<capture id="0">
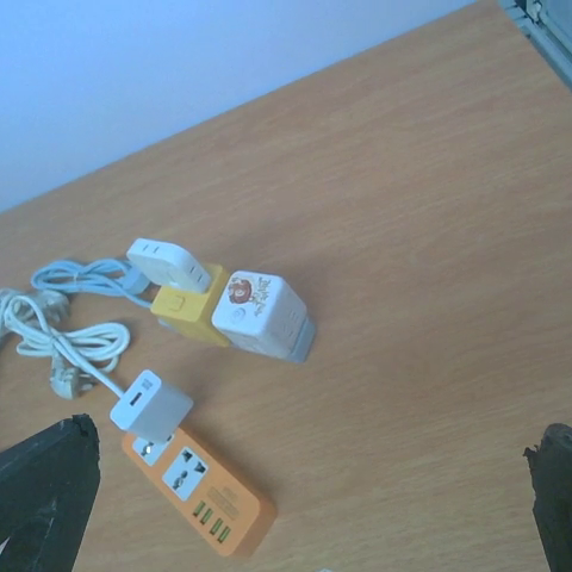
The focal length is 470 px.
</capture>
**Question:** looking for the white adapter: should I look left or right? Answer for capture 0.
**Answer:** left

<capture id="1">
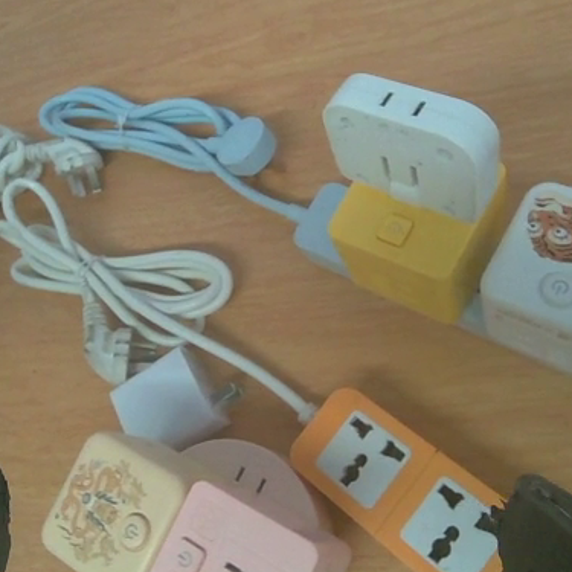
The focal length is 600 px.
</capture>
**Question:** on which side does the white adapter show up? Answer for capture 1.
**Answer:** right

